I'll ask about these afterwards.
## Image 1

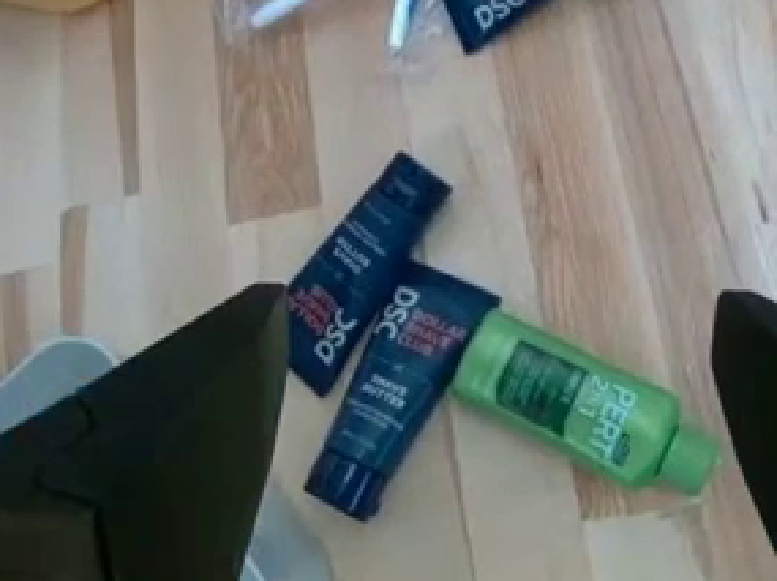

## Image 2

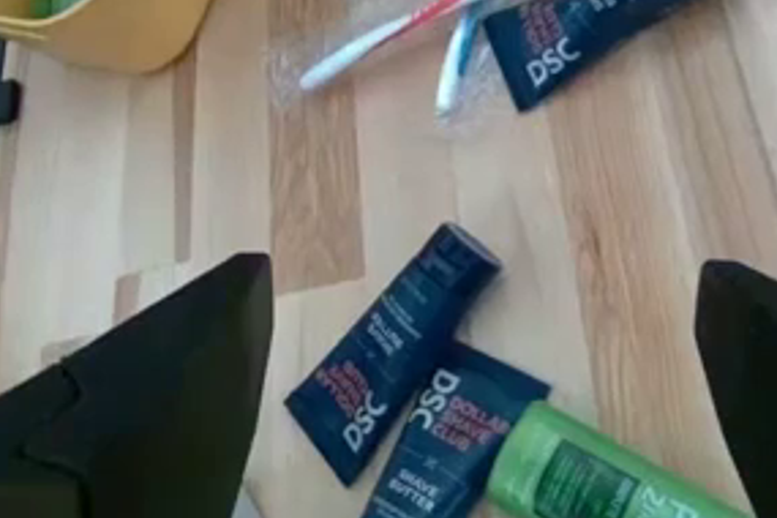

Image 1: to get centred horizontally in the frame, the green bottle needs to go left.
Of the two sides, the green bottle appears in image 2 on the right.
